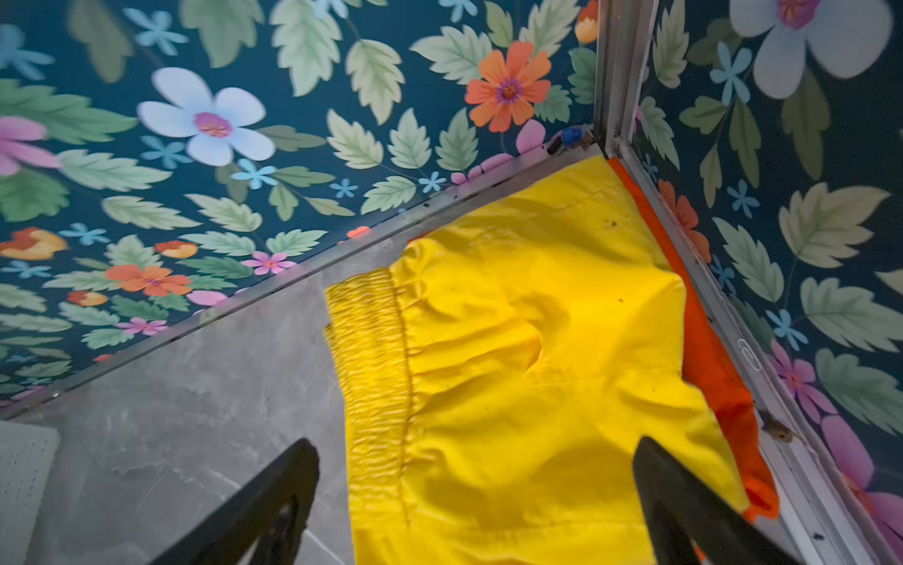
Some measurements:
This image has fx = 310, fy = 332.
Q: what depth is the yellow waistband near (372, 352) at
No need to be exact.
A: about 25 cm
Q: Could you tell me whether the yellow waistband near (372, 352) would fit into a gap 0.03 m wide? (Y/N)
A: N
